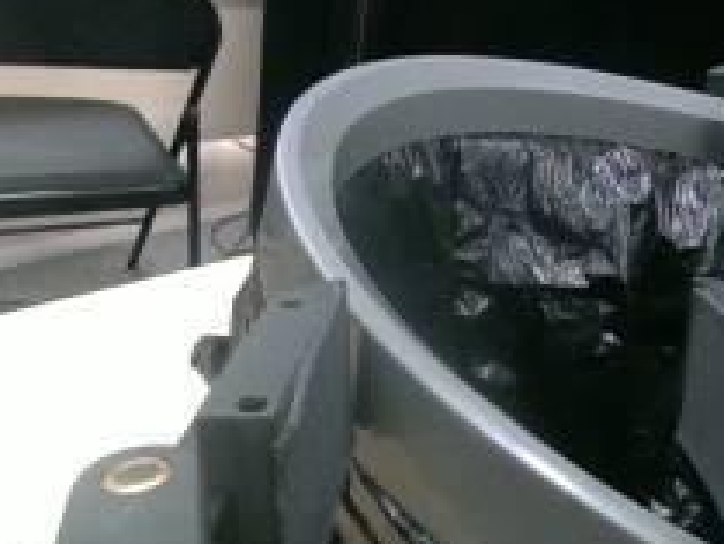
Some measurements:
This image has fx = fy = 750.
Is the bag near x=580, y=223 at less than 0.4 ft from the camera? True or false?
False.
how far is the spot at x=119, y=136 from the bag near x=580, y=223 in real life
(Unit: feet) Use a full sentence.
The Euclidean distance from the bag near x=580, y=223 to the spot at x=119, y=136 measures 4.4 ft.
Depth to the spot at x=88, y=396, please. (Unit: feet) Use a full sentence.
The camera's distance to the spot at x=88, y=396 comes out to 1.7 ft.
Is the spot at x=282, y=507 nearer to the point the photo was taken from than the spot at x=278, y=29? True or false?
True.
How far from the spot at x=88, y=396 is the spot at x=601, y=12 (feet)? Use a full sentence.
The segment joining the spot at x=601, y=12 and the spot at x=88, y=396 has a length of 3.9 ft.
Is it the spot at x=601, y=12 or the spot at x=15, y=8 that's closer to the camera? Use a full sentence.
Of the spot at x=601, y=12 and the spot at x=15, y=8, the shallower in depth is the spot at x=15, y=8.
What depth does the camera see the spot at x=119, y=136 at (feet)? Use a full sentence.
The range from the camera to the spot at x=119, y=136 is 4.8 ft.
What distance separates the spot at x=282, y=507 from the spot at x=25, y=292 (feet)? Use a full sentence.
distance from the spot at x=282, y=507 to the spot at x=25, y=292 is roughly 5.9 ft
